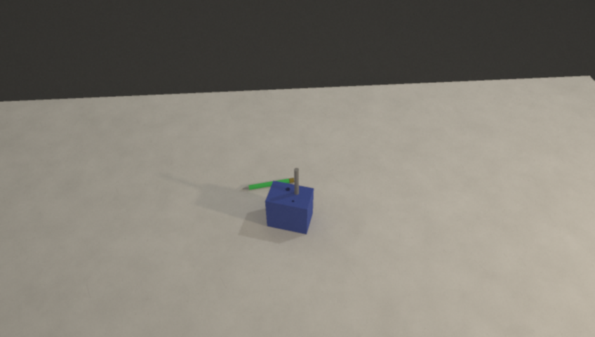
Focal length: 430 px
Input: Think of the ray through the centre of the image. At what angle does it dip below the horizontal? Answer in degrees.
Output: About 46 deg
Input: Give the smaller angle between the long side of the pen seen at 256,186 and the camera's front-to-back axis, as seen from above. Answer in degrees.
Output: About 77 deg
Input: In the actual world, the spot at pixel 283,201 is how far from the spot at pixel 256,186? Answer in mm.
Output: About 124 mm
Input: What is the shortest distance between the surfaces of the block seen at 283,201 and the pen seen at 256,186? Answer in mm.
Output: About 47 mm
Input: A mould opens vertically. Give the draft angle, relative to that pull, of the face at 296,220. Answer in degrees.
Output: About 0 deg
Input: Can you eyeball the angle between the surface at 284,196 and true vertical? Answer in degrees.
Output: About 90 deg
